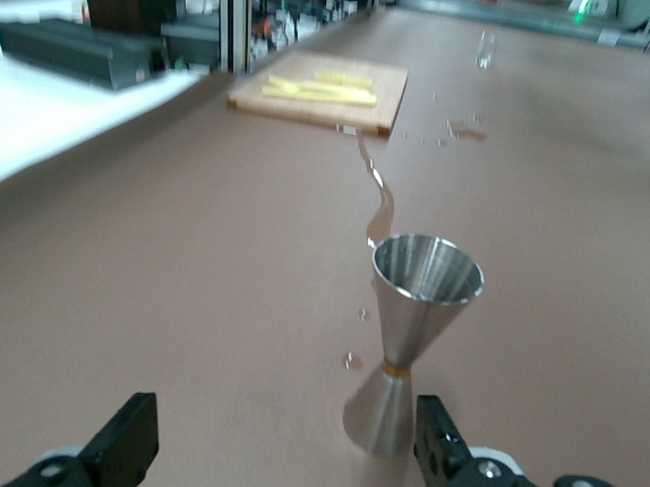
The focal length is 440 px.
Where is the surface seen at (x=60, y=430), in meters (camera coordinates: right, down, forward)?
(-0.137, 0.097, 0.224)

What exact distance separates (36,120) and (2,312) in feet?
1.13

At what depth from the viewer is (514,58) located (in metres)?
1.19

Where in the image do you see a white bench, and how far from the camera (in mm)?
[52,113], 545 mm

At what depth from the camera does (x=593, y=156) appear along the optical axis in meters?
0.64

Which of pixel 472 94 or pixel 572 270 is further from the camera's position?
pixel 472 94

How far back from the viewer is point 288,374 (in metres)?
0.27

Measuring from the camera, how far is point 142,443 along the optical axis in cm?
13.8

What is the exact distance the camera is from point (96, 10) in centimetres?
67.3

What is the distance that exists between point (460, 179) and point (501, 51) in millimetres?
931

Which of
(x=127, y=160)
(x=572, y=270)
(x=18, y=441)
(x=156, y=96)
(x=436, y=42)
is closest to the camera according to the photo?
(x=18, y=441)

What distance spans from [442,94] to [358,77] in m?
0.17

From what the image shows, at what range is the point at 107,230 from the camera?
36.4 cm

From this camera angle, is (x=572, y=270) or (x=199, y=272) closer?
(x=199, y=272)

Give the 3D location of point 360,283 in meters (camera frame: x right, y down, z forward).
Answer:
(0.028, 0.032, 0.349)

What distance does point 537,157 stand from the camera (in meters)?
0.61

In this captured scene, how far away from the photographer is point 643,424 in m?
0.27

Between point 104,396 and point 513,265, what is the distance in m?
0.34
